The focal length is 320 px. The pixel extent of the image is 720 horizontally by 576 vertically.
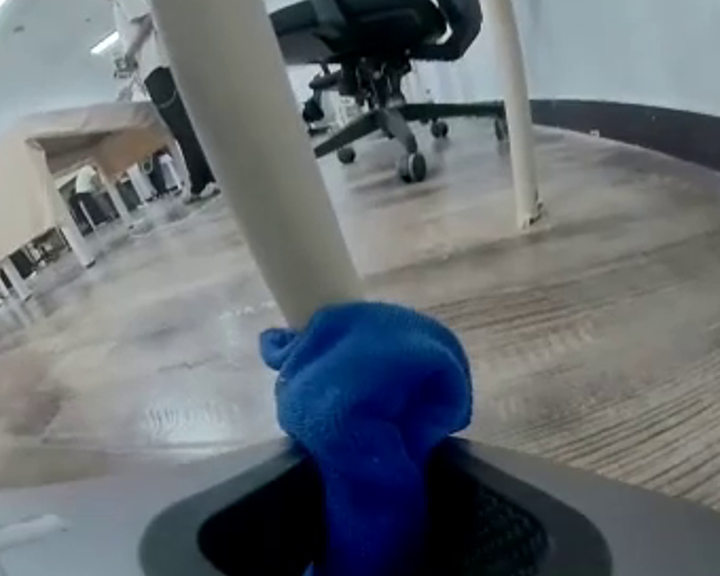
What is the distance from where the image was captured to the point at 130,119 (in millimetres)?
1620

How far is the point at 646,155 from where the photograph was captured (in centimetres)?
44.4

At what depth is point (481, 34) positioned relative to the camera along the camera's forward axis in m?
1.091

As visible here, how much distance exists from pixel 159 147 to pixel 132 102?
0.489m

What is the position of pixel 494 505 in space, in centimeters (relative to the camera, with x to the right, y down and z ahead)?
(3.1, 5.2, 6.4)

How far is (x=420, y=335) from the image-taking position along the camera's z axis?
0.090 meters

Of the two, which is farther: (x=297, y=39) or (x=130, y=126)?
(x=130, y=126)

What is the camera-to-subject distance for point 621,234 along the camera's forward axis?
27.5 cm

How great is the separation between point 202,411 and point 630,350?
32.6 centimetres

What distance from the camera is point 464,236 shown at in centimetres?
37.6

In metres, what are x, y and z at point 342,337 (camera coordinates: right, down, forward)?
(-0.005, 0.015, 0.095)

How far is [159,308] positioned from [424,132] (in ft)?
4.353

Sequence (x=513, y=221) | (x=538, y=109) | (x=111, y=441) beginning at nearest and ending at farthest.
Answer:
(x=111, y=441) < (x=513, y=221) < (x=538, y=109)

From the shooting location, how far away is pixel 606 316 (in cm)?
19.9

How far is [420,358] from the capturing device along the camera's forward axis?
0.086 m

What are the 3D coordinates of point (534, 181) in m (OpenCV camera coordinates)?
(0.207, -0.128, 0.339)

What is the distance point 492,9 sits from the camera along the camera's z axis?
25.3 cm

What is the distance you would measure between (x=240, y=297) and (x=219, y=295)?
2.02 inches

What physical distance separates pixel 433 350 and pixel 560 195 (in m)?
0.435

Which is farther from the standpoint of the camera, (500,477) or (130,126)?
(130,126)

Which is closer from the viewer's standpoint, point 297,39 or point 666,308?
point 666,308

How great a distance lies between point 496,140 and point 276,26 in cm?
67.2

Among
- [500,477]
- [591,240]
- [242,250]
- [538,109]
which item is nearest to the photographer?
[500,477]
